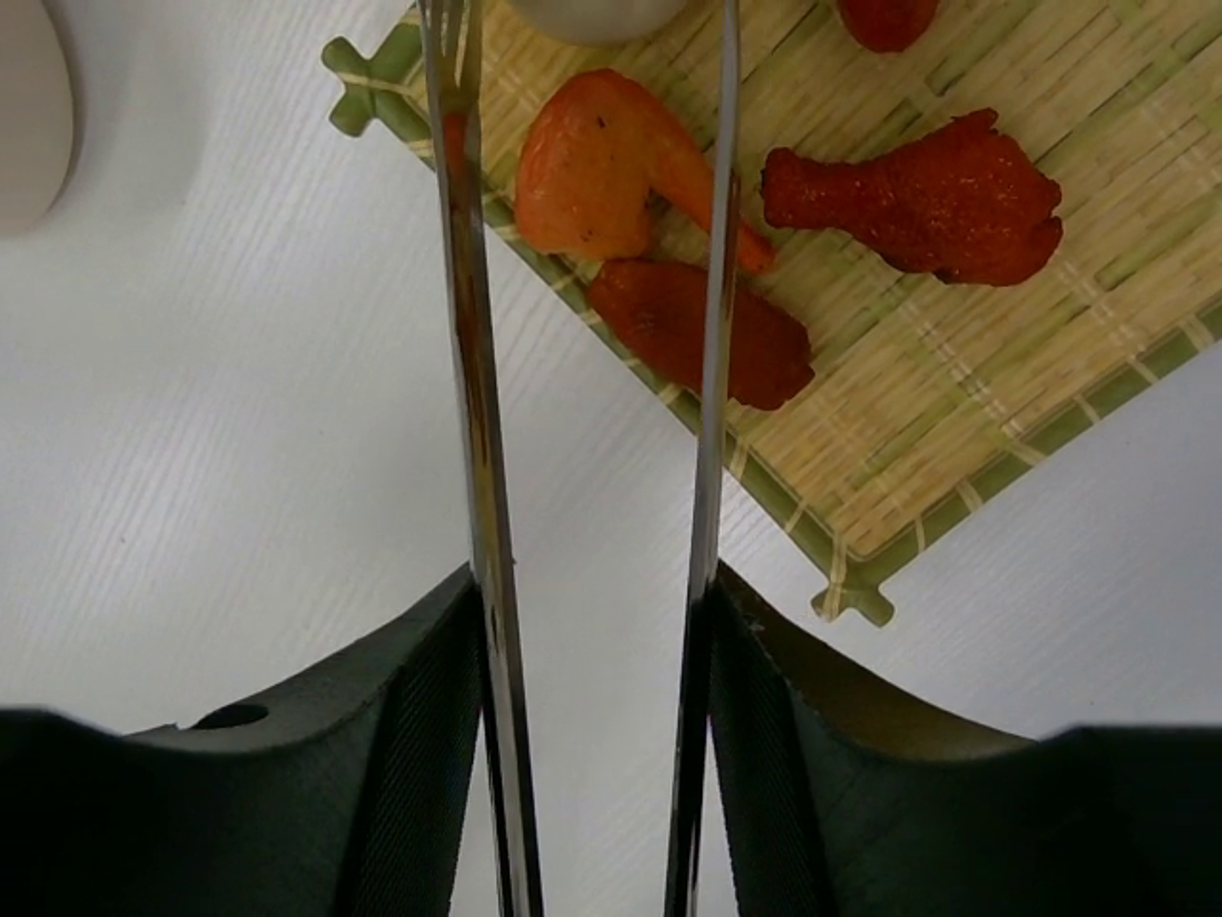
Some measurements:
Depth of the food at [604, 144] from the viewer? The distance between the lens and the food at [604, 144] is 18.7 cm.
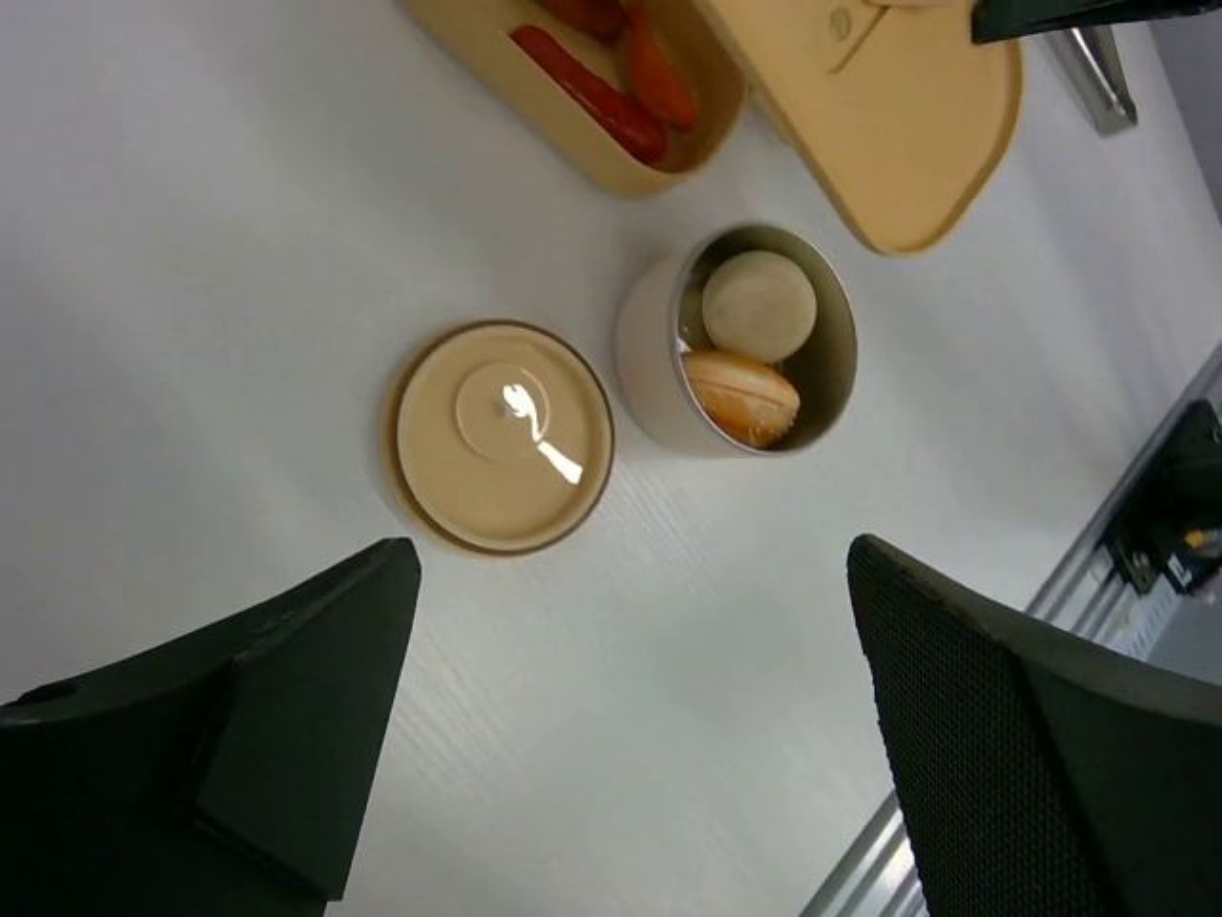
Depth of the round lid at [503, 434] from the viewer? The distance between the lens and the round lid at [503, 434] is 35.4 cm.
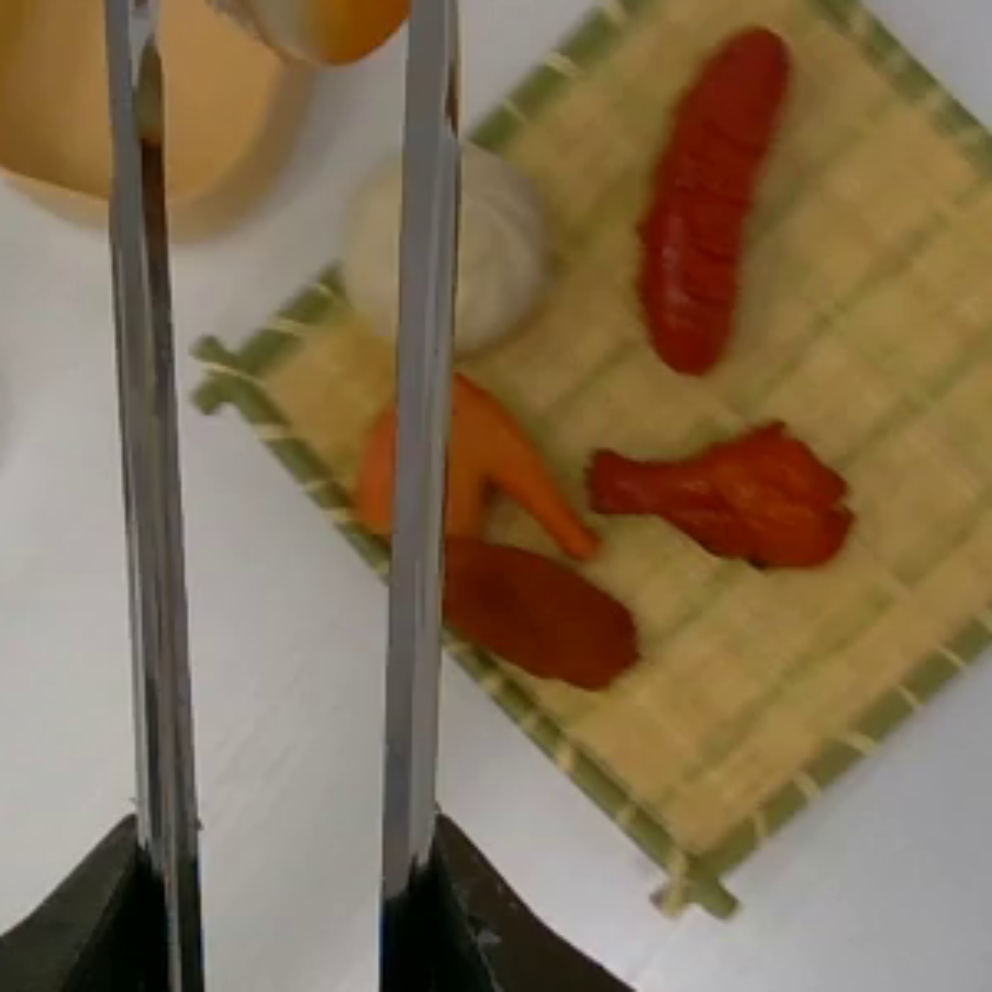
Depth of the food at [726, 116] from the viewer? The distance between the lens and the food at [726, 116] is 35.4 cm.
